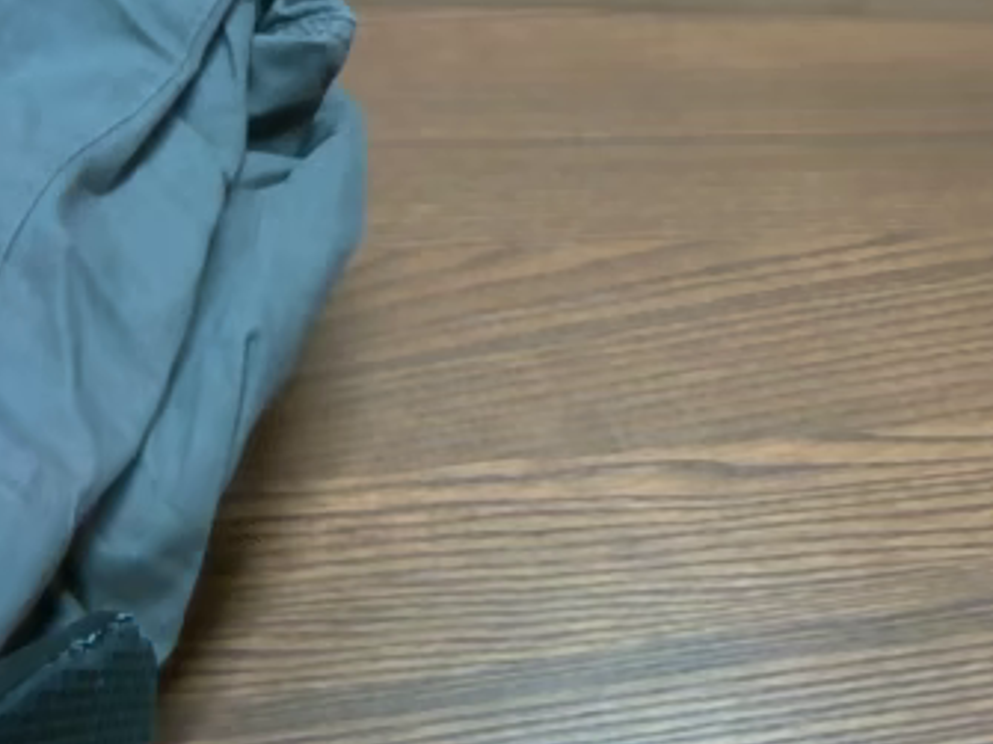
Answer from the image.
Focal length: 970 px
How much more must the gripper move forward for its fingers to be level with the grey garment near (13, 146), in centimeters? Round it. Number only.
13

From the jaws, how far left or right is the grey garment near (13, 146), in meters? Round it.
left 0.13

